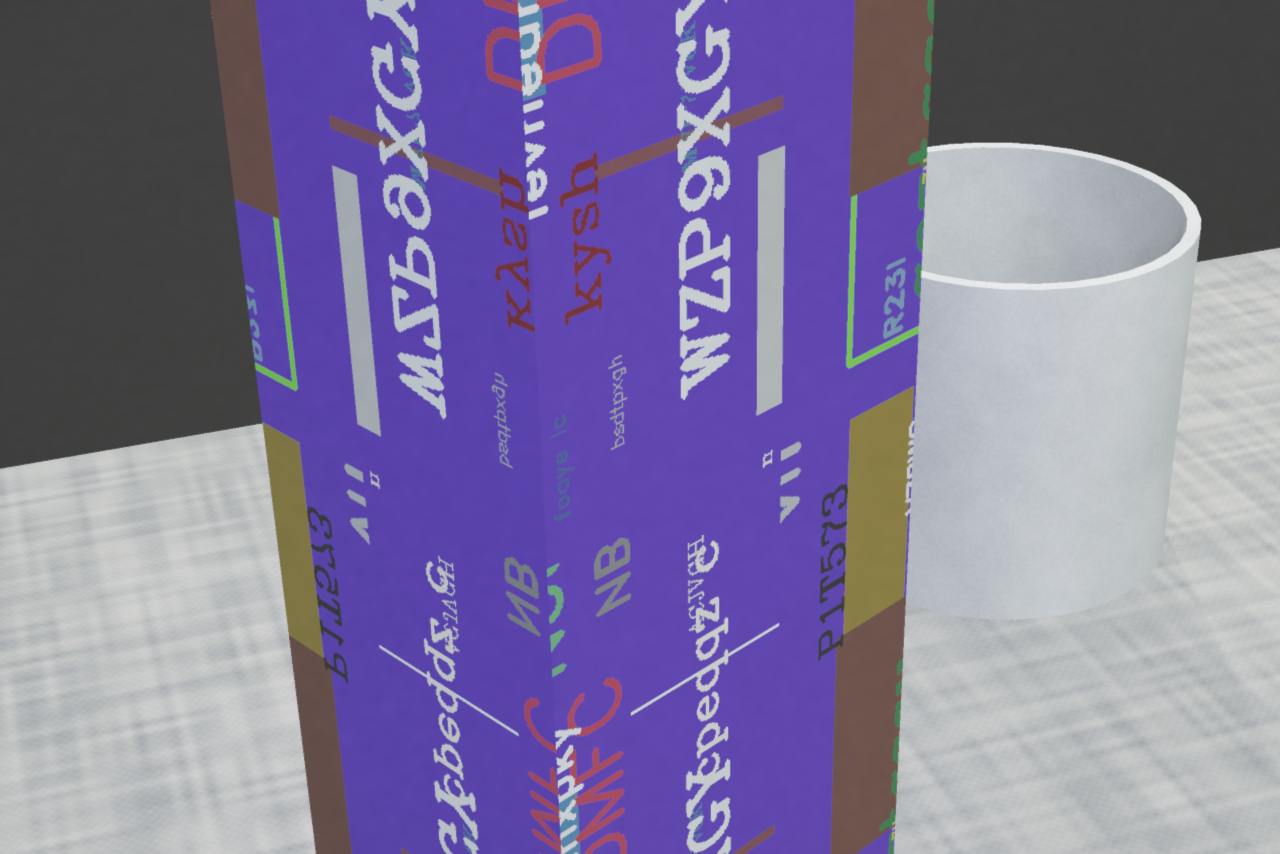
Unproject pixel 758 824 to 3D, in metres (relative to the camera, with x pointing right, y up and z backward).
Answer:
(0.019, -0.063, -0.332)

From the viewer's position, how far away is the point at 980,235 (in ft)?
1.733

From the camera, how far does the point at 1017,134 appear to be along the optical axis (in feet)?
9.213

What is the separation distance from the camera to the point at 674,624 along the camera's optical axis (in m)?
0.298

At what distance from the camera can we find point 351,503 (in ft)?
1.002

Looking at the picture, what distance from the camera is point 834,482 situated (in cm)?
31.5

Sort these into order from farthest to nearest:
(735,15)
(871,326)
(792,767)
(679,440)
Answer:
(792,767) → (871,326) → (679,440) → (735,15)

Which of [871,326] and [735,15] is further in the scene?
[871,326]

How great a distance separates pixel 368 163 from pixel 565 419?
42 mm

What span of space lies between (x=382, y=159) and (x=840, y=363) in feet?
0.254

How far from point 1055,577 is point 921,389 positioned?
57 millimetres

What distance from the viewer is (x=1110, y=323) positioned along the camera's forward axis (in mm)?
451

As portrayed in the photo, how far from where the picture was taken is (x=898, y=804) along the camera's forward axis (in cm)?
42.6

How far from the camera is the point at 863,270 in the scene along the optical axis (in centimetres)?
30.2

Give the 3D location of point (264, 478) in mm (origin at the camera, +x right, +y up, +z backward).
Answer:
(-99, -14, -549)

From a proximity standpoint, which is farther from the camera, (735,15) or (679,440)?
(679,440)

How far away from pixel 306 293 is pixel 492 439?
0.132ft

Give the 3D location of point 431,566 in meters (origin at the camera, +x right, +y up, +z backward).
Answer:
(-0.030, -0.020, -0.295)

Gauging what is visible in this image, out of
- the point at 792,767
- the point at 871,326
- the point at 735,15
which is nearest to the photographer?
the point at 735,15

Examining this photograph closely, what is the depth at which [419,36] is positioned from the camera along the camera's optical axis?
25.3 centimetres

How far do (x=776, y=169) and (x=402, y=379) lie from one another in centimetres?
5.8

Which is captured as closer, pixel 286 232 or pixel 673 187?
pixel 673 187

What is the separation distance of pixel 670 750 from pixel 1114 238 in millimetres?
252
